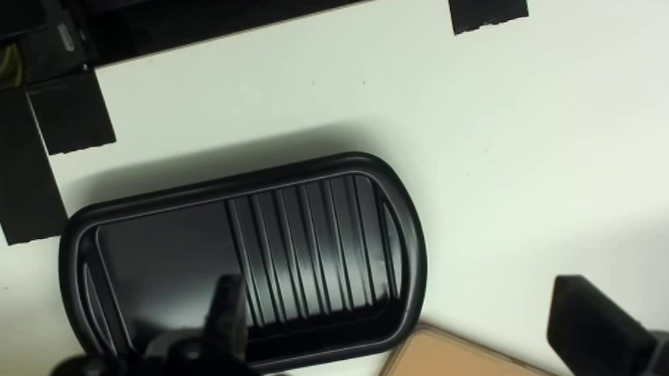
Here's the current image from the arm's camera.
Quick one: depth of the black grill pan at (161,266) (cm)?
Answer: 40.9
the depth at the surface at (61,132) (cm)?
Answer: 38.1
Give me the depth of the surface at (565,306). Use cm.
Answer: 15.3
